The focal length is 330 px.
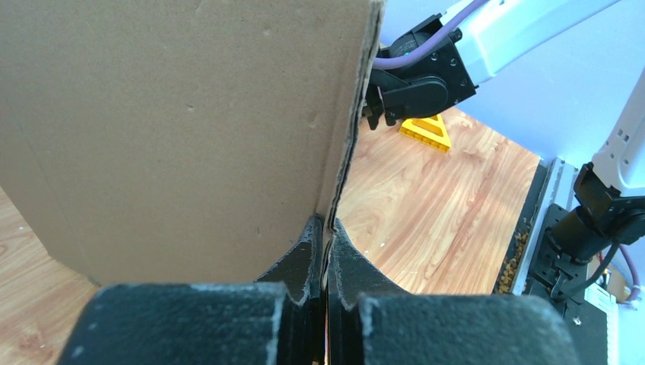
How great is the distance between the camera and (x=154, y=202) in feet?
0.585

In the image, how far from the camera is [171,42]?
0.119 meters

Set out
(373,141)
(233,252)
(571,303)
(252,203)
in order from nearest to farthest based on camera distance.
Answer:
(252,203), (233,252), (571,303), (373,141)

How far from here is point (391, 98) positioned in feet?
0.945

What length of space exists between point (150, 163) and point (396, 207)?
0.353 m

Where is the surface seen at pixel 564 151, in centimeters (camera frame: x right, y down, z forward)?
(51.6, -7.5, 71.1)

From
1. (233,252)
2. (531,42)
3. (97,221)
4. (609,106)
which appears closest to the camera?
(233,252)

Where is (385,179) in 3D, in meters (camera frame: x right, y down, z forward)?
(0.085, -0.009, 0.496)

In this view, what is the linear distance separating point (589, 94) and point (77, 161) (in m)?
0.817

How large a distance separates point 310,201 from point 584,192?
0.466 metres

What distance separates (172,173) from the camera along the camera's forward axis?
0.519ft

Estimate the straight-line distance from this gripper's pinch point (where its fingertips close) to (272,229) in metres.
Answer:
0.025

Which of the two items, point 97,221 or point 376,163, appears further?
point 376,163

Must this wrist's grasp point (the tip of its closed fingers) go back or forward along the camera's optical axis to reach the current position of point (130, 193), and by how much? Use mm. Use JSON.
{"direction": "forward", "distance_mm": 32}

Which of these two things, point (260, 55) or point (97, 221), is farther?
point (97, 221)

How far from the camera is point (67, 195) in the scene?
208 mm

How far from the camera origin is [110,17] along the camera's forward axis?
0.122 meters

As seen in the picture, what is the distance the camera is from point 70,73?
144mm

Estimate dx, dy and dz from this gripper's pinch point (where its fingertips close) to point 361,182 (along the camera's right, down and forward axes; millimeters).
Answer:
(49, -22, 326)

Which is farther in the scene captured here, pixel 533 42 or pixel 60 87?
pixel 533 42

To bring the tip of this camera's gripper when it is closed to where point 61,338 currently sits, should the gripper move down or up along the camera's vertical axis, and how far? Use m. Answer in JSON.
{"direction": "down", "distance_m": 0.100}

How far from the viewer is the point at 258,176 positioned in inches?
5.44

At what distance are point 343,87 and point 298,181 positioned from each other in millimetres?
43

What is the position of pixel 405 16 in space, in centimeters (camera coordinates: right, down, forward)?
(18.1, -39.8, 76.6)

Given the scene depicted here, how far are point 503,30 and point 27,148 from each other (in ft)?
1.118

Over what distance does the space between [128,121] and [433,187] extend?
44.9 cm

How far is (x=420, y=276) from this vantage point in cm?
38.8
